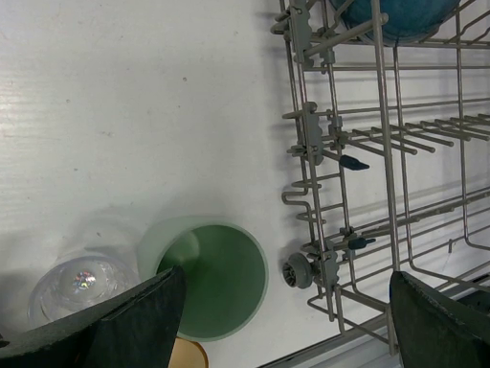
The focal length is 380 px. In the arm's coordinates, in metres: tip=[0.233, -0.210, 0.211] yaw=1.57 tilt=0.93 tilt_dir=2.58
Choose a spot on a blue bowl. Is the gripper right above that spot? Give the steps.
Blue bowl: pixel (415, 19)
Spot straight below the gripper: (157, 226)
Offset right in the image ~ 0.151 m
Offset up in the image ~ 0.153 m
Image right, in the arm's axes = (cos(yaw), sin(yaw)) = (cos(1.57), sin(1.57)) = (0.001, 1.000)
Image up, in the arm's axes = (-sin(yaw), cos(yaw)) = (-1.000, 0.001)
Move = offset right * image right + offset up * image up = 0.151 * (0.001, 1.000) + 0.153 * (-1.000, 0.001) = (-0.153, 0.151) m
Goal = tip + move = (0.233, -0.210) + (-0.153, 0.151) = (0.080, -0.059) m
Distance to move = sqrt((-0.153)**2 + 0.151**2) = 0.215 m
Lined up (within 0.02 m)? 0.215 >= 0.02, so no
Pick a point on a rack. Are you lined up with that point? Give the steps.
Rack: pixel (352, 141)
Spot straight below the gripper: (157, 226)
Offset right in the image ~ 0.196 m
Offset up in the image ~ 0.079 m
Image right, in the arm's axes = (cos(yaw), sin(yaw)) = (cos(1.57), sin(1.57)) = (0.001, 1.000)
Image up, in the arm's axes = (-sin(yaw), cos(yaw)) = (-1.000, 0.001)
Move = offset right * image right + offset up * image up = 0.196 * (0.001, 1.000) + 0.079 * (-1.000, 0.001) = (-0.079, 0.196) m
Goal = tip + move = (0.233, -0.210) + (-0.079, 0.196) = (0.154, -0.014) m
Distance to move = sqrt((-0.079)**2 + 0.196**2) = 0.211 m
Lined up (within 0.02 m)? 0.211 >= 0.02, so no
